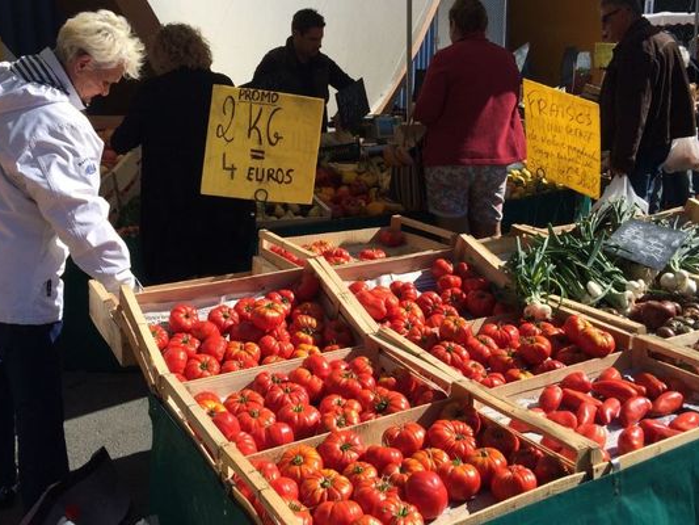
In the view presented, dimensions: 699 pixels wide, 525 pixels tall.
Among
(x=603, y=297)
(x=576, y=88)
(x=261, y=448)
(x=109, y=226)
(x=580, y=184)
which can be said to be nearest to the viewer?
(x=261, y=448)

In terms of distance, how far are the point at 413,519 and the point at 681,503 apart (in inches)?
31.1

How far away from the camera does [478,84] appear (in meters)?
4.78

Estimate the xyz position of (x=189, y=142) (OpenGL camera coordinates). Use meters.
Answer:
(-0.78, 0.58, -4.18)

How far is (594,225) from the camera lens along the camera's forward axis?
3.99 m

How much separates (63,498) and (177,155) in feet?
6.25

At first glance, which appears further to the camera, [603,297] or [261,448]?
[603,297]

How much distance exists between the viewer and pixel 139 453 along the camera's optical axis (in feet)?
13.8

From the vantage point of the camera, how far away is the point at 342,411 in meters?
2.57

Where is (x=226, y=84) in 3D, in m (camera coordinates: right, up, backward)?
(-0.62, 0.89, -4.32)

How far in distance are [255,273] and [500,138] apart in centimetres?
177

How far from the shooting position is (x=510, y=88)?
4.94 meters

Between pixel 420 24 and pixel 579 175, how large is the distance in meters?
7.27

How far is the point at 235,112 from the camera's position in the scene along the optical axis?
379 centimetres

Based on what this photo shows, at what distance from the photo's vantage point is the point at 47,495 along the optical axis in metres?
2.77

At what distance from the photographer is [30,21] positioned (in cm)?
770

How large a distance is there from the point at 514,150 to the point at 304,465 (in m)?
3.22

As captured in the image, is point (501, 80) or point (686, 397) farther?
point (501, 80)

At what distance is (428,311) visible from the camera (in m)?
3.49

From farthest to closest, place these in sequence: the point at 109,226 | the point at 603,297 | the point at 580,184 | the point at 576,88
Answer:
the point at 576,88
the point at 580,184
the point at 603,297
the point at 109,226

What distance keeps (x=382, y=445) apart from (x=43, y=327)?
4.41 ft

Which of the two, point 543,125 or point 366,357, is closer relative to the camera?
point 366,357

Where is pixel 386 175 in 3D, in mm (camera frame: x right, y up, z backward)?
(253, 601, -5909)
